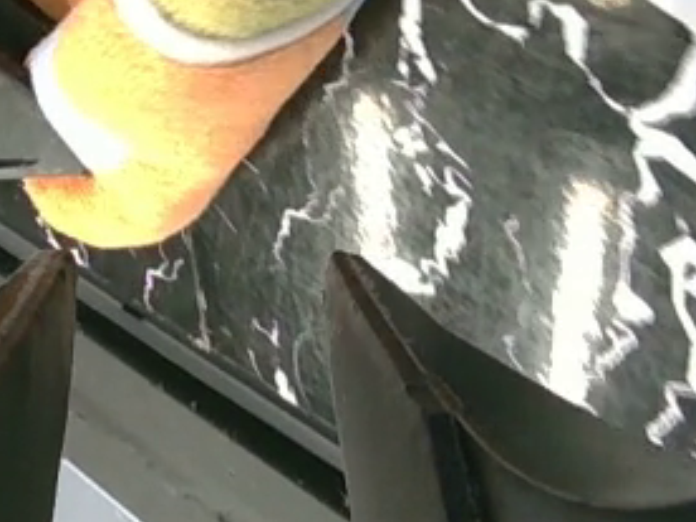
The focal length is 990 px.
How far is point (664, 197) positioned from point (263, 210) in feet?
0.37

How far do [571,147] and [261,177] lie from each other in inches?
3.61

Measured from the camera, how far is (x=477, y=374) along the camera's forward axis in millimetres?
99

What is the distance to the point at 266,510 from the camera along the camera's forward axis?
369 millimetres

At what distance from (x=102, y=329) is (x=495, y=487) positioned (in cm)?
33.4

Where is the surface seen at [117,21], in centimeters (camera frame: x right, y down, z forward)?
(-4.0, -4.1, 16.4)

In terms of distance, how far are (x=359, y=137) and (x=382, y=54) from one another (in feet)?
0.08

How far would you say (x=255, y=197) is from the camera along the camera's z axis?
0.853 feet

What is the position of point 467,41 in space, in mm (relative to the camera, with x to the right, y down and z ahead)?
(22, -41, 185)

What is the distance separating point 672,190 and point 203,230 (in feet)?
0.48

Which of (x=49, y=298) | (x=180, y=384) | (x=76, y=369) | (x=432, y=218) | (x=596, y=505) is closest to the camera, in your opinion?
(x=596, y=505)

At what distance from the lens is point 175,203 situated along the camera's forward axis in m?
0.21

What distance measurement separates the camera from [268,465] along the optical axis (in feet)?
1.14

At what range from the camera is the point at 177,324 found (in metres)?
0.33

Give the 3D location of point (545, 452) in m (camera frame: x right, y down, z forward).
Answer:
(0.014, 0.014, 0.079)

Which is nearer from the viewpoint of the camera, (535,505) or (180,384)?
(535,505)

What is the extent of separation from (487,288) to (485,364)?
0.12 metres

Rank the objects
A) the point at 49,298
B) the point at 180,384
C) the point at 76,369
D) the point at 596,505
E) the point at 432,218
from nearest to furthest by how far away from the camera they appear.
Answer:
the point at 596,505 → the point at 49,298 → the point at 432,218 → the point at 180,384 → the point at 76,369

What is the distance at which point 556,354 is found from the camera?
22.3cm

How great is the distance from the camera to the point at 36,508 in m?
0.12

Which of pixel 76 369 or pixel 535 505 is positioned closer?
pixel 535 505

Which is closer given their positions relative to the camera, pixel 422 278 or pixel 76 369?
pixel 422 278

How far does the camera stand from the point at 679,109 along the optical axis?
0.548 ft
